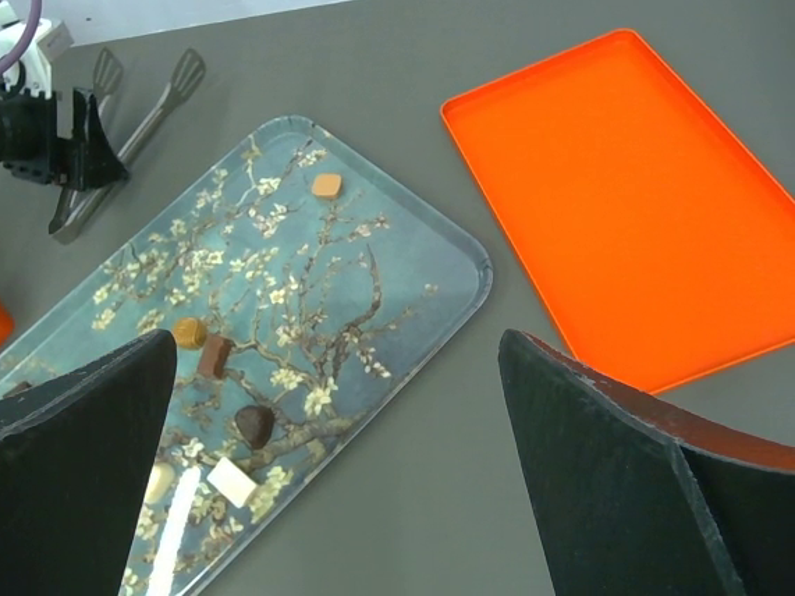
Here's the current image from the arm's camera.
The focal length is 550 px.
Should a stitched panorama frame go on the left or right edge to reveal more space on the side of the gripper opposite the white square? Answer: right
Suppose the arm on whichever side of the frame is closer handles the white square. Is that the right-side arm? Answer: no
